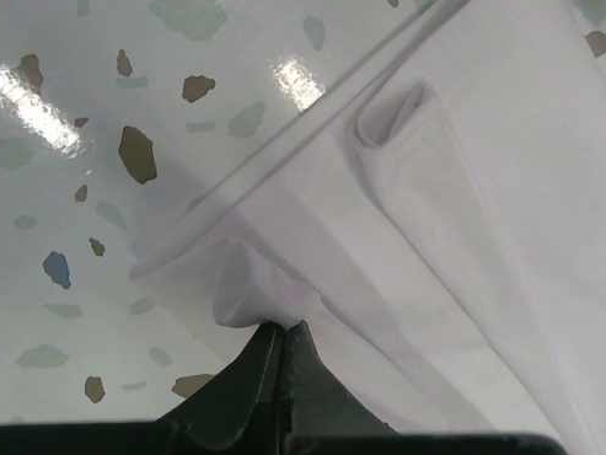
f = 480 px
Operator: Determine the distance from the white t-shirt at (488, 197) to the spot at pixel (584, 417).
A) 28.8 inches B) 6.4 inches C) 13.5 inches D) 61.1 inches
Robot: B) 6.4 inches
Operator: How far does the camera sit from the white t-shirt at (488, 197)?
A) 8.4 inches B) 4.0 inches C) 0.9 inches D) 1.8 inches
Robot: A) 8.4 inches
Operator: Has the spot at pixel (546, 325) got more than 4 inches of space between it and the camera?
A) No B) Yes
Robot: B) Yes
